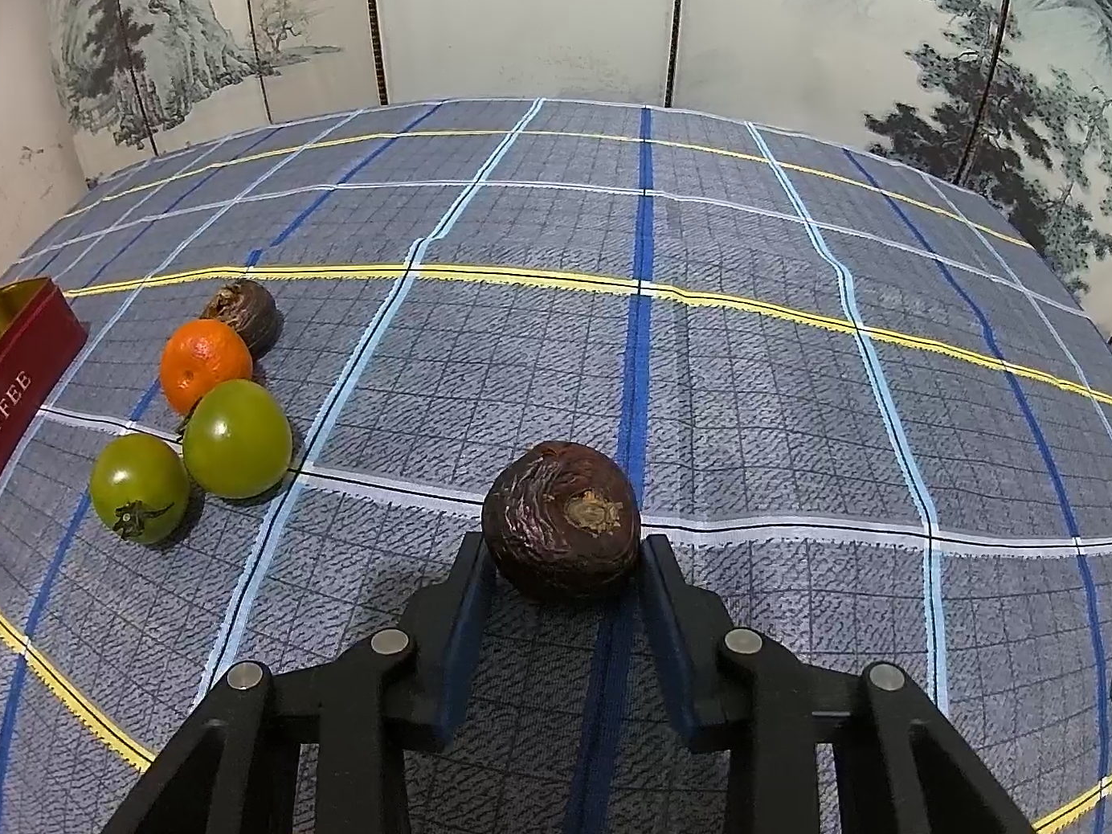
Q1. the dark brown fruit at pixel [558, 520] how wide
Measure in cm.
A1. I'd estimate 3.6 cm.

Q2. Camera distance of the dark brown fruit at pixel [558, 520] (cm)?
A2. 10.5 cm.

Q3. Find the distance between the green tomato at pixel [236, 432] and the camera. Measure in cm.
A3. The camera is 11.8 cm from the green tomato at pixel [236, 432].

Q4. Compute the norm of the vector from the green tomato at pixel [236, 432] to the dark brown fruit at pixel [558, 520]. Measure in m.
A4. I get 0.095 m.

